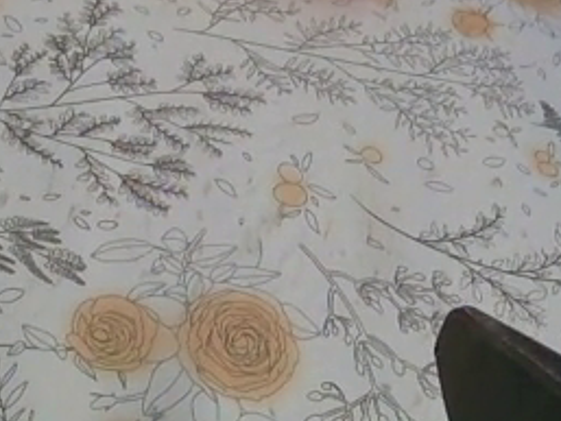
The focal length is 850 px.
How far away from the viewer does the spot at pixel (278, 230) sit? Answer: around 0.302 metres
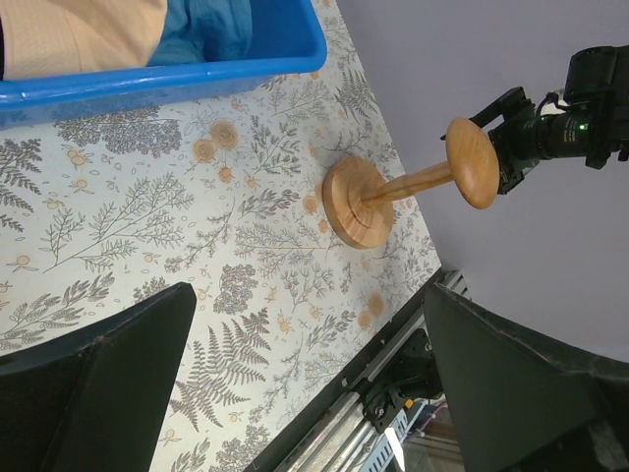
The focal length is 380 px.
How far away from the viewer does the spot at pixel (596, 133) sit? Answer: around 0.428 metres
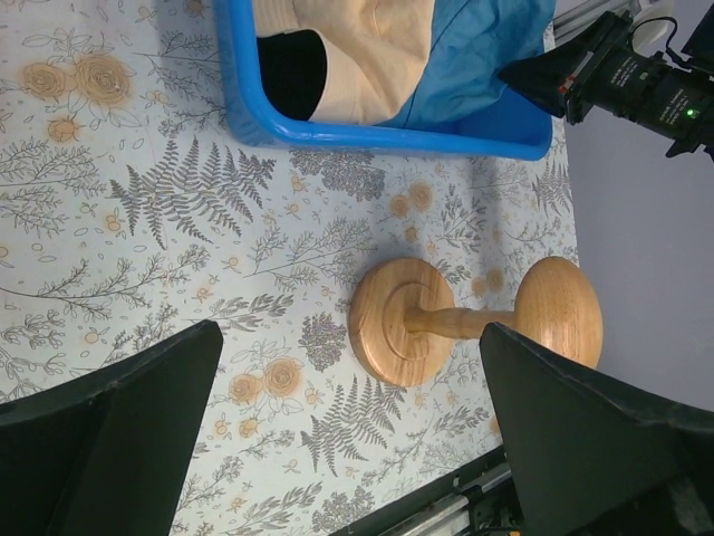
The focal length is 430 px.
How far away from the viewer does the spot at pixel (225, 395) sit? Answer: around 0.410 metres
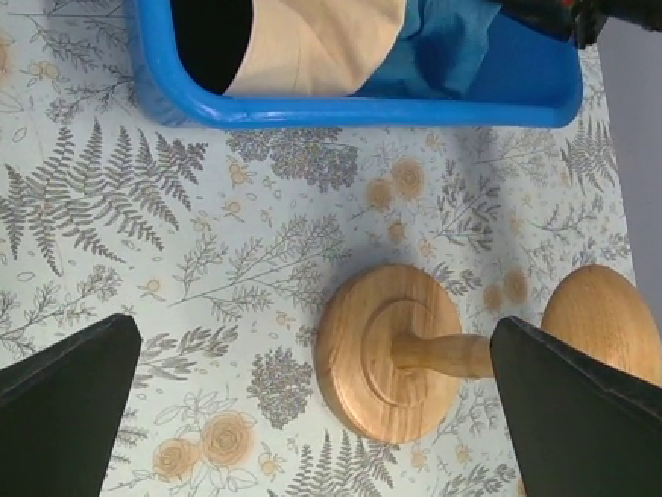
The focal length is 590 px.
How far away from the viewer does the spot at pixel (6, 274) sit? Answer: around 0.368 metres
